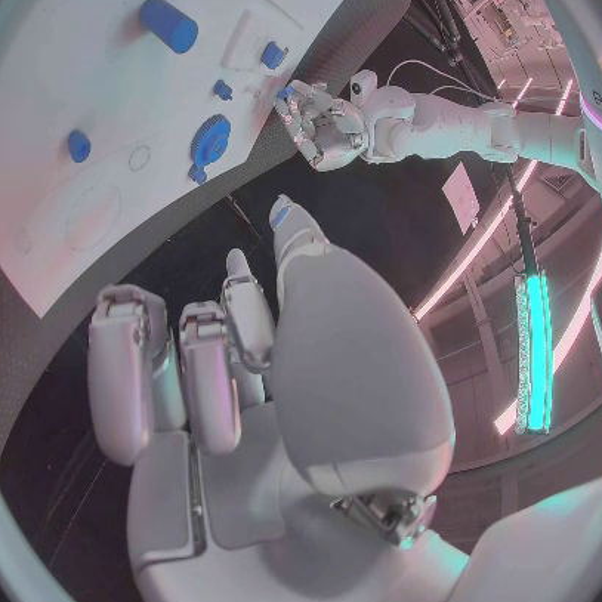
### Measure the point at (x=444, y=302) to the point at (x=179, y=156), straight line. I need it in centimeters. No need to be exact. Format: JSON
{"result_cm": 335}

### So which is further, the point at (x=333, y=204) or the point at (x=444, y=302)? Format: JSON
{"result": "point at (x=444, y=302)"}

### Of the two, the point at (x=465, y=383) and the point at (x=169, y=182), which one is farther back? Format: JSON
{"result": "point at (x=465, y=383)"}

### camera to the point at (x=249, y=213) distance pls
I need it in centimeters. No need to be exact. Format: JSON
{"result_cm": 105}

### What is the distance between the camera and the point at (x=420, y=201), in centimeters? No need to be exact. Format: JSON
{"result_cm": 97}

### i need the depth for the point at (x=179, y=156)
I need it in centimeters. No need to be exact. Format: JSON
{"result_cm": 19}

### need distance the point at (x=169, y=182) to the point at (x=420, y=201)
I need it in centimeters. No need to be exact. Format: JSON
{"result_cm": 120}

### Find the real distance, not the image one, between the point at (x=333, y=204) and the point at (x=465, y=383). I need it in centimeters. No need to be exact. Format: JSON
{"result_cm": 316}

